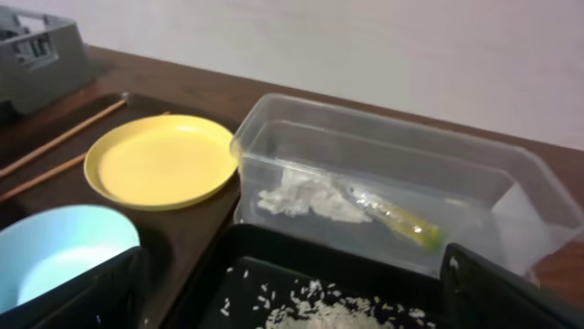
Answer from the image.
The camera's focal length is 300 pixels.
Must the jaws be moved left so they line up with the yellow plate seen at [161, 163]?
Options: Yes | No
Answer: Yes
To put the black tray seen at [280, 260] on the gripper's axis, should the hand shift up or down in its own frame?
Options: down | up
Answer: down
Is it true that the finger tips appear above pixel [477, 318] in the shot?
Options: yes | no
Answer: yes
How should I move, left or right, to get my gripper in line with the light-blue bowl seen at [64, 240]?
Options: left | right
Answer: left
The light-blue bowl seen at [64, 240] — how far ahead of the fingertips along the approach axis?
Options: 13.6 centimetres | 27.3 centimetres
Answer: 13.6 centimetres
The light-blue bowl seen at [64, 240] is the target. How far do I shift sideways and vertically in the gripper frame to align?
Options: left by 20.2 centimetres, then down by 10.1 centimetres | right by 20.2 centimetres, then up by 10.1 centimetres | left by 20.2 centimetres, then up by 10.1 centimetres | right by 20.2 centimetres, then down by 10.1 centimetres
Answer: left by 20.2 centimetres, then down by 10.1 centimetres
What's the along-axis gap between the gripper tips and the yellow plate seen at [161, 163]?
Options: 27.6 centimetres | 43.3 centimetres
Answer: 27.6 centimetres
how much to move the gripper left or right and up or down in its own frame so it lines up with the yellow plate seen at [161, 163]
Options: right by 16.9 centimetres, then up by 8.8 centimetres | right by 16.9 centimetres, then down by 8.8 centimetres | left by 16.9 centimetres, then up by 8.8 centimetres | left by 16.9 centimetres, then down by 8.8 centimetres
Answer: left by 16.9 centimetres, then down by 8.8 centimetres
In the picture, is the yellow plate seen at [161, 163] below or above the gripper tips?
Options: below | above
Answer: above
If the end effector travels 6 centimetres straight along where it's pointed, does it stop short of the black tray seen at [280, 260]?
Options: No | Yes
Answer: Yes
